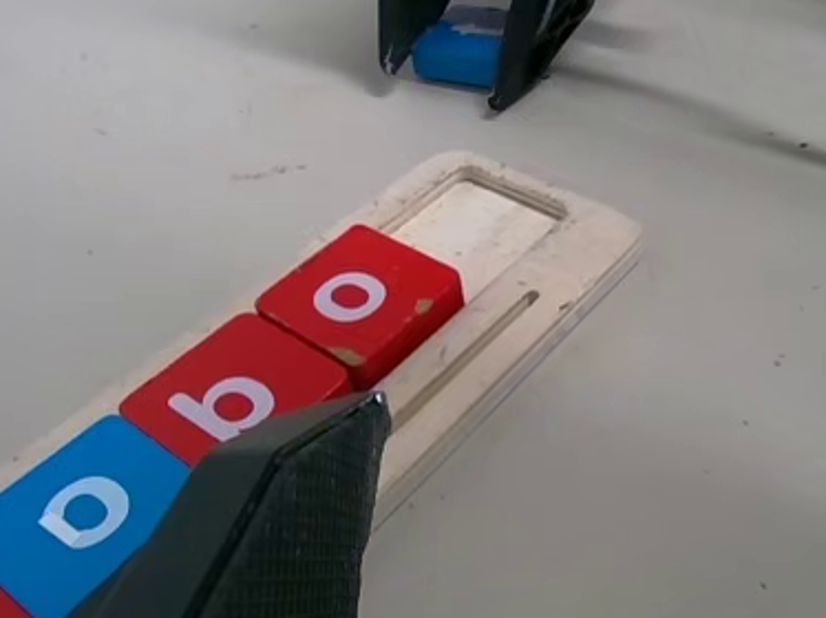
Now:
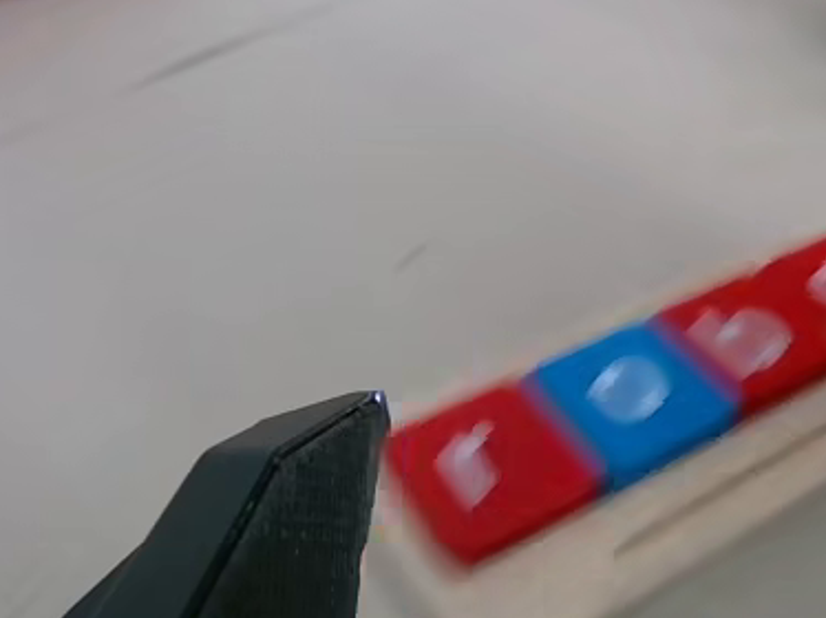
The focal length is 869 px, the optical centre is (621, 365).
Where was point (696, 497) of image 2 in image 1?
hidden
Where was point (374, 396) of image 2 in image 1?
on the gripper
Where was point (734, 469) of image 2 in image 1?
hidden
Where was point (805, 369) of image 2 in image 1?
hidden
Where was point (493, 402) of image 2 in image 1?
out of view
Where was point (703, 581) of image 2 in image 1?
out of view
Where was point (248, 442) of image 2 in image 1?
on the gripper
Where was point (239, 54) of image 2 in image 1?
out of view
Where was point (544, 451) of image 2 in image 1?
out of view
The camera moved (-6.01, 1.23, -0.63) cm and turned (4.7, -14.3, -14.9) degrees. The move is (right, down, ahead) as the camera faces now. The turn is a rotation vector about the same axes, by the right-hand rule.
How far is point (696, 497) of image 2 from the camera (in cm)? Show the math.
Same point in image 1: hidden, so can't triangulate
Depth by eye ≈ 15.9 cm
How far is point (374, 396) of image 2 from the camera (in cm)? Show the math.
Same point in image 1: it moves with the camera, so can't triangulate
Depth by eye ≈ 10.0 cm
